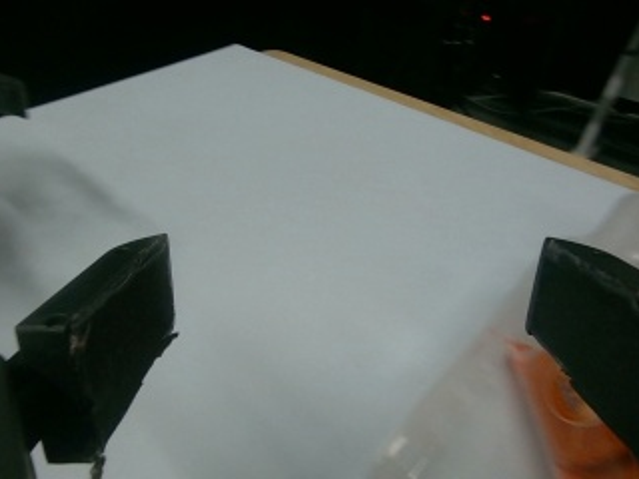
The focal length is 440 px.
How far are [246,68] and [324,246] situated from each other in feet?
1.260

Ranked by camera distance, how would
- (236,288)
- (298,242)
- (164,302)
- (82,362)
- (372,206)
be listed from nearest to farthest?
(82,362) → (164,302) → (236,288) → (298,242) → (372,206)

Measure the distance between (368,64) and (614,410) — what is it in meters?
1.726

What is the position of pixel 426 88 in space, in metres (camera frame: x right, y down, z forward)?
(0.411, -0.581, 1.681)

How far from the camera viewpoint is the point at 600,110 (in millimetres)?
1558

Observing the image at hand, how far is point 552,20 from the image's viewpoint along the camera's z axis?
188.6 centimetres

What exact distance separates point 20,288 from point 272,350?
0.629ft

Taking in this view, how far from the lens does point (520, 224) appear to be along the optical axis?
37.2cm

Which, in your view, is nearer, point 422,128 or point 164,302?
point 164,302

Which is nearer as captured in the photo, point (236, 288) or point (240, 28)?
point (236, 288)

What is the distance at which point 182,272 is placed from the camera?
322mm

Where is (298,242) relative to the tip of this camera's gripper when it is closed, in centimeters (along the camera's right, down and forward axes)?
(-2.2, -0.4, 23.6)

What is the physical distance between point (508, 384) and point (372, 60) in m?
1.575

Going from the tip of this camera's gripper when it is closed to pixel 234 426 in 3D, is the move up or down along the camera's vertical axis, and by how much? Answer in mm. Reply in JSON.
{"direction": "down", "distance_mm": 96}

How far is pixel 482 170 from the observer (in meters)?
0.433

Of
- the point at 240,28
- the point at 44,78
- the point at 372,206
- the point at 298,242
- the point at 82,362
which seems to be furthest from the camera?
the point at 240,28

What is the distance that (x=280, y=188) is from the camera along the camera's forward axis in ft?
1.324

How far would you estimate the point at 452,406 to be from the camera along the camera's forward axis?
249 mm

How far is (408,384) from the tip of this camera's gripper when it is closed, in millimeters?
173

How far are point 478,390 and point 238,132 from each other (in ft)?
1.168

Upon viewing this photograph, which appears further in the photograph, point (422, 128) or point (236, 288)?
point (422, 128)

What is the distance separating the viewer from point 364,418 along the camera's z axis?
0.796 ft

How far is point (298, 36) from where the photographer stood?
62.72 inches

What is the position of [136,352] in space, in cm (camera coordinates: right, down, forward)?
(-3.2, 2.0, 7.6)

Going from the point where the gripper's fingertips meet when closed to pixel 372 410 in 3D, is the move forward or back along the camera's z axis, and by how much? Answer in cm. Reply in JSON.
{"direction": "forward", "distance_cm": 13.4}

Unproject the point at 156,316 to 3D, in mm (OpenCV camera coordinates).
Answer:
(-32, 15, 83)

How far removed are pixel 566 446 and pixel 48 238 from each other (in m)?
0.379
